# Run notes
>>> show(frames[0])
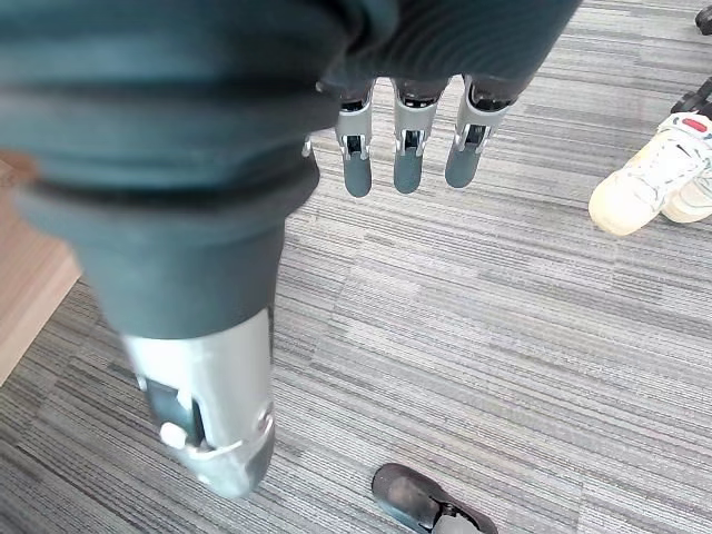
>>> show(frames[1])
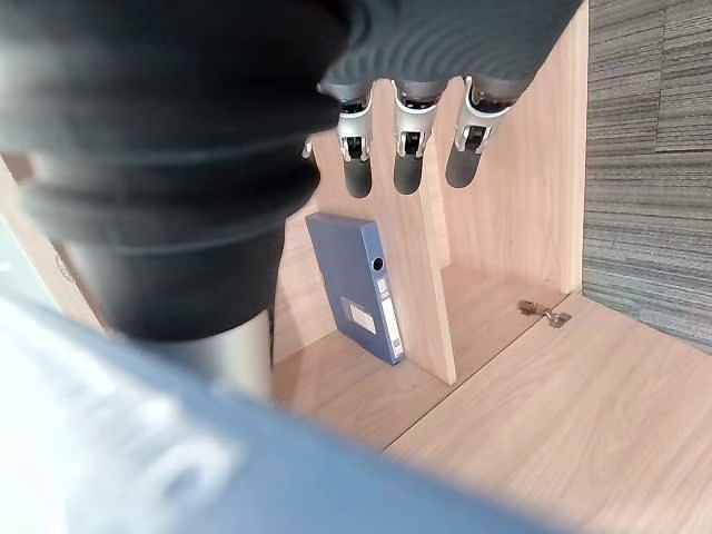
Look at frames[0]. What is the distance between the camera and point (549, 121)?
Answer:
About 64.8 centimetres.
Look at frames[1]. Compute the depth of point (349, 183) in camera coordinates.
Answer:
About 18.1 centimetres.
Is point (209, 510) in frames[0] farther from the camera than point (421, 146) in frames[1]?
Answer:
Yes.
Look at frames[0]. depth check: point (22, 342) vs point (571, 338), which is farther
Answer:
Point (22, 342).
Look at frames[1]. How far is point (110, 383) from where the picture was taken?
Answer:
About 11.6 centimetres.
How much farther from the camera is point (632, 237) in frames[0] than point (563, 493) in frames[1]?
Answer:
23.7 centimetres.
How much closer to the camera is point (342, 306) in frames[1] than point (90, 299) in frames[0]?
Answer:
18.7 centimetres.
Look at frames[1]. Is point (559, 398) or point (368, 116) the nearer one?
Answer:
Point (368, 116).
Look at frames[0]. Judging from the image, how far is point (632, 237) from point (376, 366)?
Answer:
About 44.6 centimetres.
